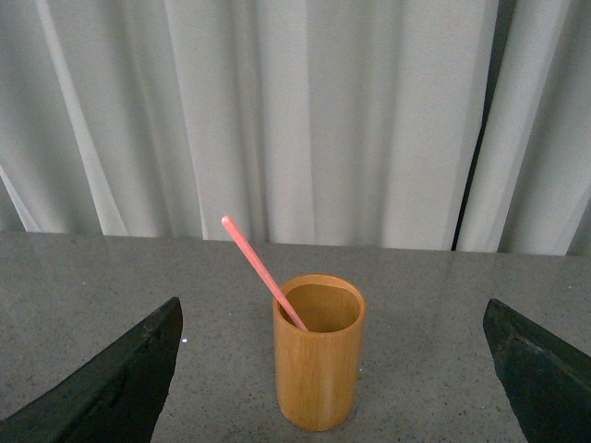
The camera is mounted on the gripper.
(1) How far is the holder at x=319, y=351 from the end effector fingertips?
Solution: approximately 213 millimeters
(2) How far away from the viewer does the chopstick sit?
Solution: approximately 308 millimeters
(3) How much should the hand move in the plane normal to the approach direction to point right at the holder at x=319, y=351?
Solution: 10 millimeters to the right, then 167 millimeters down
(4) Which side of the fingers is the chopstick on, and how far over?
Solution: 37 millimeters to the left
